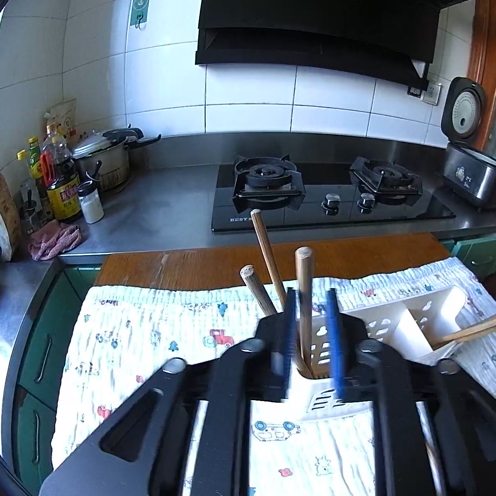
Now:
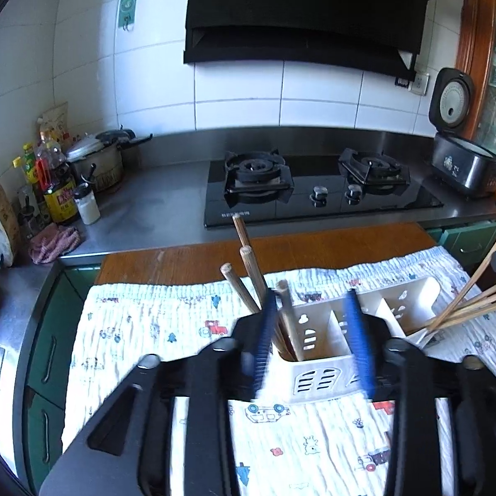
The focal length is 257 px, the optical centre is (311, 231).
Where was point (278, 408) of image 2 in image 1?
[288, 425]
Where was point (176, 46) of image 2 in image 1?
[188, 47]
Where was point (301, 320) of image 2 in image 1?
[320, 332]
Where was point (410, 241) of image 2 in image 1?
[424, 252]
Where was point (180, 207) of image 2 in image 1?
[187, 210]
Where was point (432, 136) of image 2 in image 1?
[443, 146]
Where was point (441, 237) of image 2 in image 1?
[454, 249]
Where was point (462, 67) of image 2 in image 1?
[474, 77]
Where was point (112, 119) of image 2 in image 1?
[120, 118]
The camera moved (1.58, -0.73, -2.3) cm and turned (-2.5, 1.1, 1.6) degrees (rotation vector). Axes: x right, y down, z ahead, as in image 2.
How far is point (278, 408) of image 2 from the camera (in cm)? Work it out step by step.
Match in image 1: (288, 425)
Lens distortion: too large to triangulate
Depth ~ 26.4 cm
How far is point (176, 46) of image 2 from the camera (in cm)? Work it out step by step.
Match in image 1: (188, 47)
Lens distortion: too large to triangulate
Depth ~ 62.6 cm
